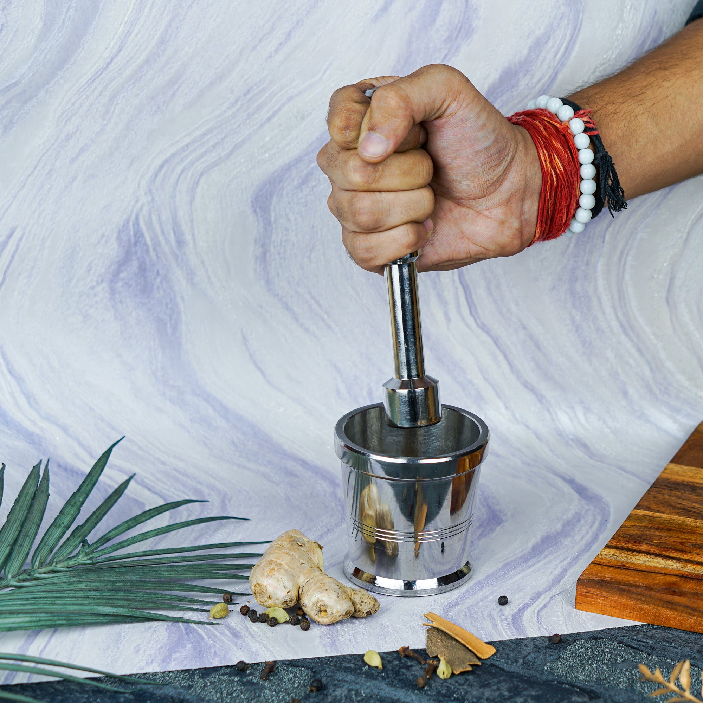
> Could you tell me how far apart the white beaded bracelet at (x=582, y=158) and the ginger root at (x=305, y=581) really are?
27.1 cm
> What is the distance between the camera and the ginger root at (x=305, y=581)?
61.8 cm
